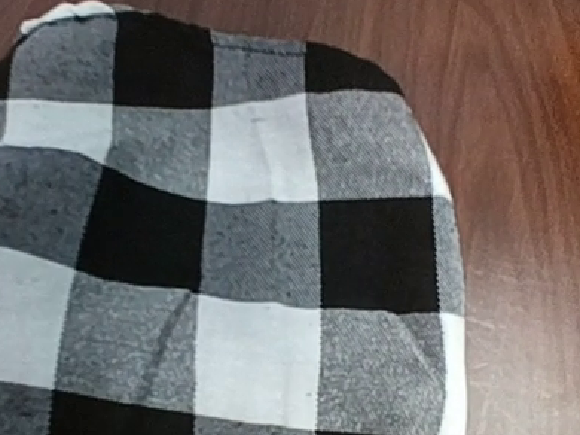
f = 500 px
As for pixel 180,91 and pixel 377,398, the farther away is pixel 180,91.
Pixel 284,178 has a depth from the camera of 17.6 cm.
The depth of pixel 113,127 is 16.7 cm.
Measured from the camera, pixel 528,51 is 21.9 cm away.
